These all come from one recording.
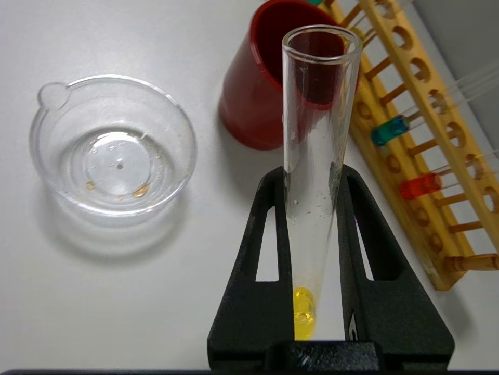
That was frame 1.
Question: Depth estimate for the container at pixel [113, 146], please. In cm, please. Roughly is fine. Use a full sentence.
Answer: In this image, the depth of the container at pixel [113, 146] is roughly 24cm.

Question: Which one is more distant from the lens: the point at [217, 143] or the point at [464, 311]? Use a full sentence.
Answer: Of the point at [217, 143] and the point at [464, 311], the one with the larger depth is the point at [464, 311].

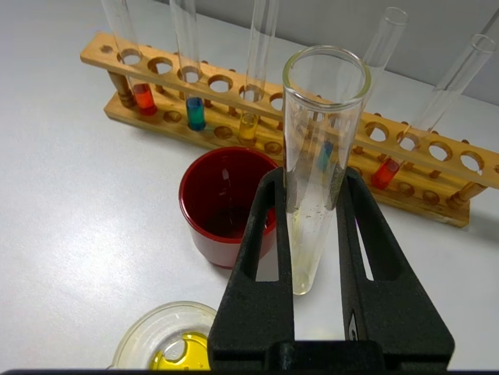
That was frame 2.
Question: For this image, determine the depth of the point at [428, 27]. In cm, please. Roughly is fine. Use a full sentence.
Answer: The z-distance from the camera to the point at [428, 27] is 40cm.

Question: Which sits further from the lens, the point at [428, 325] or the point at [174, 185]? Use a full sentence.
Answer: Of the two, the point at [174, 185] and the point at [428, 325], the farther is the point at [174, 185].

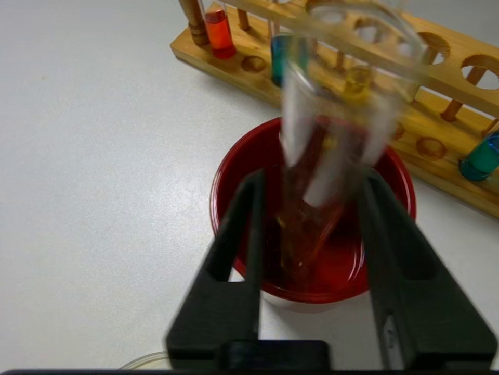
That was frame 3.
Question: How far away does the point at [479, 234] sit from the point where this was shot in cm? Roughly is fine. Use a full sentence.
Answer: Relative to the camera, the point at [479, 234] sits at a depth of 20cm.

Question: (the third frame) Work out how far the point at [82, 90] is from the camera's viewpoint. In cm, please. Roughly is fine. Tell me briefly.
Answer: The point at [82, 90] sits 30cm from the camera.

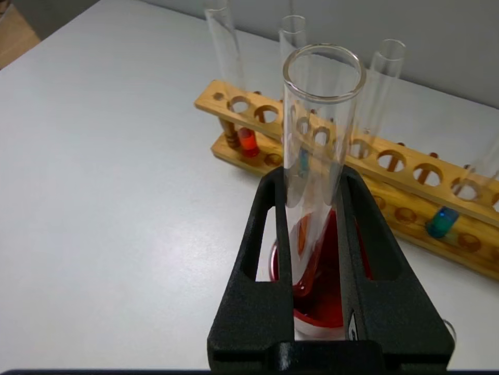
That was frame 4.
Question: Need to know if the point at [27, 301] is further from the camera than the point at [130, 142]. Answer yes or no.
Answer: no

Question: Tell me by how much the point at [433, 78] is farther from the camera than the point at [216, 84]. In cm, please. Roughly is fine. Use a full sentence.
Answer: Behind the point at [216, 84], at a greater camera distance, sits the point at [433, 78], by 7cm.

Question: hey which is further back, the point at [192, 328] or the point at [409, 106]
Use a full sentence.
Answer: Of the point at [192, 328] and the point at [409, 106], the more remote from the camera is the point at [409, 106].

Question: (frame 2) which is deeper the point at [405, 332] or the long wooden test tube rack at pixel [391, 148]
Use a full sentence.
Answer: Of the point at [405, 332] and the long wooden test tube rack at pixel [391, 148], the more remote from the camera is the long wooden test tube rack at pixel [391, 148].

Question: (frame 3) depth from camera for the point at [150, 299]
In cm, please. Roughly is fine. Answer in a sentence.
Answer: The camera's distance to the point at [150, 299] comes out to 21cm.

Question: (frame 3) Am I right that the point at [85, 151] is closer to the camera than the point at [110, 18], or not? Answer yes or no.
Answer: yes

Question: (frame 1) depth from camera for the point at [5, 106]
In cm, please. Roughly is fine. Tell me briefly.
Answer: The point at [5, 106] lies at roughly 23cm from the camera.

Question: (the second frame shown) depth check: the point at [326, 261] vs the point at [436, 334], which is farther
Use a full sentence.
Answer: In terms of distance to the camera, between the point at [326, 261] and the point at [436, 334] the larger belongs to the point at [326, 261].

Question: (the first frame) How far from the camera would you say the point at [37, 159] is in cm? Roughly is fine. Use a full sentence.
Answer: From where the picture was taken, the point at [37, 159] is about 20cm away.

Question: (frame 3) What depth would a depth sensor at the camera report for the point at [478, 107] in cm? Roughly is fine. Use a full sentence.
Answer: The point at [478, 107] has a depth from the camera of 15cm.

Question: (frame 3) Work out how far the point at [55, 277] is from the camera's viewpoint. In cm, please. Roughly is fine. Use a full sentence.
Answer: The estimated depth of the point at [55, 277] from the camera is 22cm.

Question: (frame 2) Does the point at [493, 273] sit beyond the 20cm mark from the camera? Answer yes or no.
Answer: yes

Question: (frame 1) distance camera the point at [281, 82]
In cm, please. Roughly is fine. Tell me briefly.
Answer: From the lens, the point at [281, 82] is about 28cm away.

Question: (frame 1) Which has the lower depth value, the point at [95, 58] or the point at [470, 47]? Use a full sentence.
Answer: Of the point at [95, 58] and the point at [470, 47], the shallower in depth is the point at [95, 58].

